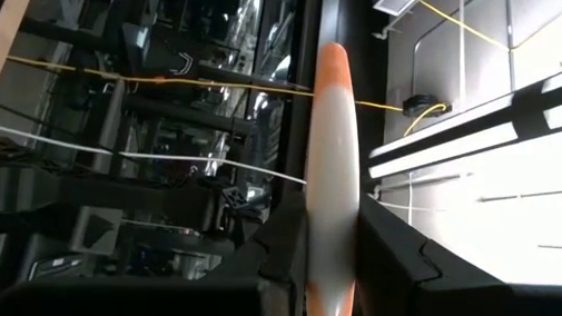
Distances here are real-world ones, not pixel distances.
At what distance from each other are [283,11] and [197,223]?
3.69 meters

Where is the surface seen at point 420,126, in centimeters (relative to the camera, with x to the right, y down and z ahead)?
(125.9, -28.7, 320.1)

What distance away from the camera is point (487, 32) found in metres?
2.75

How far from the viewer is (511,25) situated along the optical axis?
100.63 inches

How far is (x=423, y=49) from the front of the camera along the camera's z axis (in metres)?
3.47

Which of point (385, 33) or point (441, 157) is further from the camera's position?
point (385, 33)

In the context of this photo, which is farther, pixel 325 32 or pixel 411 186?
pixel 325 32

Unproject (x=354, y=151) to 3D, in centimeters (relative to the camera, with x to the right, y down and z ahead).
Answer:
(2.0, -0.2, 9.8)

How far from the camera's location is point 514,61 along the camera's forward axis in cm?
247.5

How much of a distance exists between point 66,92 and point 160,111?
240.7cm

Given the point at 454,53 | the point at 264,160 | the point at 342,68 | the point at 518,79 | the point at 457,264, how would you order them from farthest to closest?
the point at 264,160
the point at 454,53
the point at 518,79
the point at 342,68
the point at 457,264

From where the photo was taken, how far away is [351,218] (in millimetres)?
89

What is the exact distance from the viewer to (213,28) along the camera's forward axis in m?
3.55

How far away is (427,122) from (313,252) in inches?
131.75

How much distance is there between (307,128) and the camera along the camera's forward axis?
3.57 metres

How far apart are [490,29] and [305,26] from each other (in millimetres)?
1706

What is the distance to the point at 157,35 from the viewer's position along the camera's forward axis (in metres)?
2.95

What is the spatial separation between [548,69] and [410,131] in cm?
121.2

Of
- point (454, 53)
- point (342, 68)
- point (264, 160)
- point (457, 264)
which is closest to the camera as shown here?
point (457, 264)

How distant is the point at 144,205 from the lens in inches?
20.62

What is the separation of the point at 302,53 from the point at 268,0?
0.72 meters

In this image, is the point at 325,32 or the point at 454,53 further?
the point at 325,32

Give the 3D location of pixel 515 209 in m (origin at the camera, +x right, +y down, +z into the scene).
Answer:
(1.530, 0.337, 2.289)
